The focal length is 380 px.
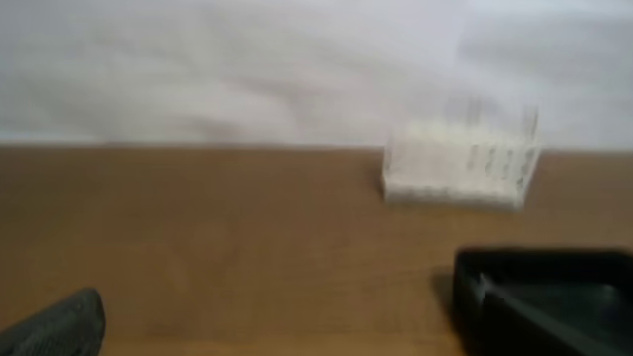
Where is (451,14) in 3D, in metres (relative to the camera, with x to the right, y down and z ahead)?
(0.198, -0.241, 0.574)

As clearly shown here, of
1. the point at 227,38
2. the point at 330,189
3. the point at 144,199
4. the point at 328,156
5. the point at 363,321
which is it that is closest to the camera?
the point at 363,321

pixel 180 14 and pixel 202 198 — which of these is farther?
pixel 180 14

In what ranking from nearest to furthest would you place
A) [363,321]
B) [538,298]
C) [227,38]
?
[363,321]
[538,298]
[227,38]

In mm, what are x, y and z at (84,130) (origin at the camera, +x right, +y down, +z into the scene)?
(-390, -80, 614)

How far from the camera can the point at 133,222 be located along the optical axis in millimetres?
427

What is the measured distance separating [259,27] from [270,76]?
0.073m

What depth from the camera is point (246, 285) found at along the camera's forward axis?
0.356m

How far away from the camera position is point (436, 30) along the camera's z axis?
58.3 centimetres

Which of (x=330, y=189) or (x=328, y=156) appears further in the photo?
(x=328, y=156)

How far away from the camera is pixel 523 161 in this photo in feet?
1.603

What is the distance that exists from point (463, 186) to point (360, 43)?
0.257 meters

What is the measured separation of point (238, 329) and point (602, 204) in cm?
51.7

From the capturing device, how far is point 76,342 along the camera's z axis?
8.2 centimetres

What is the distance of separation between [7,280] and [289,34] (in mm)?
458

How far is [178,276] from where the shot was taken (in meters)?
0.359

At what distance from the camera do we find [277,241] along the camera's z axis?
0.418 meters

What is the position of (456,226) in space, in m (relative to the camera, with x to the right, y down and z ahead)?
(0.166, 0.058, 0.472)

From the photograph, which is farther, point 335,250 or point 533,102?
point 533,102

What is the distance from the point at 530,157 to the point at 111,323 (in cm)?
48.9

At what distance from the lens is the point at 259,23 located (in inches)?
21.86

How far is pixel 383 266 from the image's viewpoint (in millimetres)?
397

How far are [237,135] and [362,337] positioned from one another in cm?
41.4
